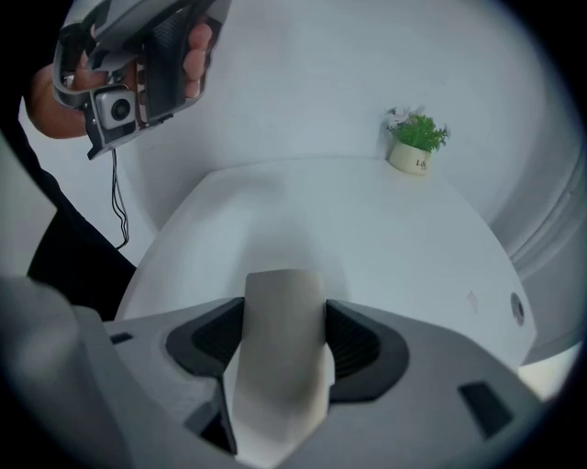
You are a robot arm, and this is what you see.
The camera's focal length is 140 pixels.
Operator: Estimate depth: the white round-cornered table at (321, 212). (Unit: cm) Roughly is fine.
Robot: 26 centimeters
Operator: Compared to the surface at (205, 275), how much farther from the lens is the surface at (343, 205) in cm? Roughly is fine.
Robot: 7 centimeters
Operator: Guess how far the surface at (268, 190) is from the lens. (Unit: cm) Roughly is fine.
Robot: 32 centimeters
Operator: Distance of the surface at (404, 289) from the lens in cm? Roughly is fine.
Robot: 15 centimeters
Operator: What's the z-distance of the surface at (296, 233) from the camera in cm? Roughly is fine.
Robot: 23 centimeters
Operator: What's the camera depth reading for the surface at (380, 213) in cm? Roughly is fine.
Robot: 24 centimeters
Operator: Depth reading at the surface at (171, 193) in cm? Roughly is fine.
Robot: 42 centimeters
